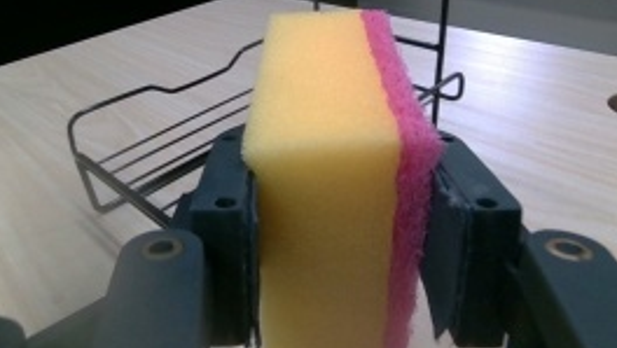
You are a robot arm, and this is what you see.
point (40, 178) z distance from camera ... 34 cm
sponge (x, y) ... (333, 206)
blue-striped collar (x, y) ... no blue-striped collar in view
